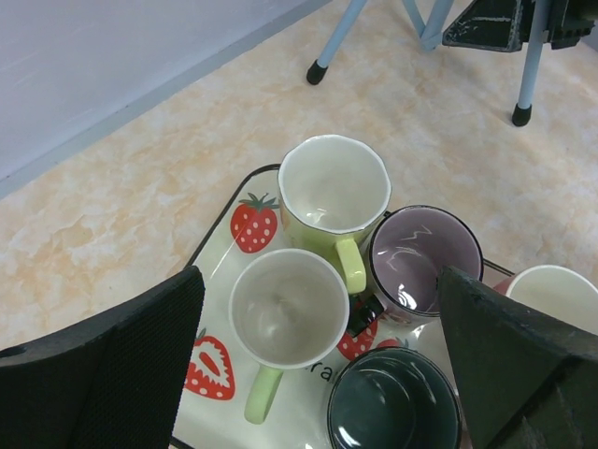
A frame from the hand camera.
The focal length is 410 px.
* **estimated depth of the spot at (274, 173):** 428 millimeters
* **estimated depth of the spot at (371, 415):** 332 millimeters
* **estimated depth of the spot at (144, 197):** 415 millimeters
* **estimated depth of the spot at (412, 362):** 288 millimeters
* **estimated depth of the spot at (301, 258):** 291 millimeters
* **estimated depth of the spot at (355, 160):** 318 millimeters
